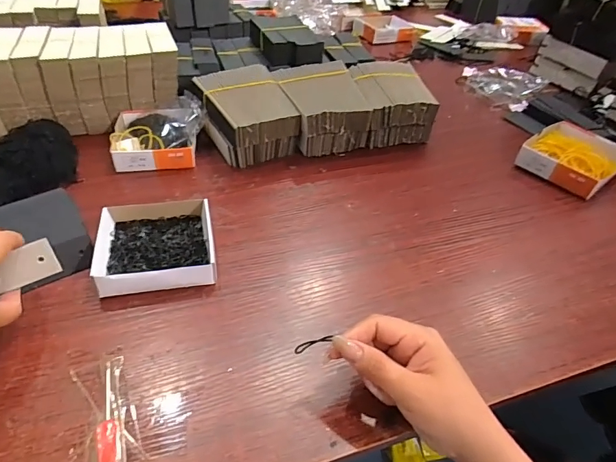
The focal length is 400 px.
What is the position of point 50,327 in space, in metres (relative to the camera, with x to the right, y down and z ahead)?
(-0.215, 0.081, 0.326)

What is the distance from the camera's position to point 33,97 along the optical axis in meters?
0.503

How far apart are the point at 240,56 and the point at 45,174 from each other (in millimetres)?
329

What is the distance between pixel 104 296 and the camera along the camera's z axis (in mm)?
346

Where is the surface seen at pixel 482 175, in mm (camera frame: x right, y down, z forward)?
(229, -74, 549)

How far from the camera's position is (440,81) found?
0.788 metres

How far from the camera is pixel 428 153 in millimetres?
589

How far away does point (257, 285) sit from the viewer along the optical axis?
379 millimetres

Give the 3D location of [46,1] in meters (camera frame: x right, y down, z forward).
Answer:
(-0.441, -0.388, 0.649)

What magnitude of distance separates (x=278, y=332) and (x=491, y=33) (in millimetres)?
899

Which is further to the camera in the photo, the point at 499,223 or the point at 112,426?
the point at 499,223

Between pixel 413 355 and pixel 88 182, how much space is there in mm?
411

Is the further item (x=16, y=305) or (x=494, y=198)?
(x=494, y=198)

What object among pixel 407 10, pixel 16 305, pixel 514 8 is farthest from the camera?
pixel 407 10

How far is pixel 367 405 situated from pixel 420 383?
6.0 centimetres

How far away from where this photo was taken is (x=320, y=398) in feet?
0.997

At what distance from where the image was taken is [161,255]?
0.382 m

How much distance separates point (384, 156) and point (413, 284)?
23.1cm

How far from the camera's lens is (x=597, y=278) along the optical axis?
0.413 m

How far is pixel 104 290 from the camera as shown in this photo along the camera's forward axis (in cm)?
33.9

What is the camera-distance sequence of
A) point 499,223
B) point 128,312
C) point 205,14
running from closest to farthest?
point 128,312
point 499,223
point 205,14

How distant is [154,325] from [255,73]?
1.256 feet

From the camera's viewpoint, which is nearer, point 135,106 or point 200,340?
point 200,340
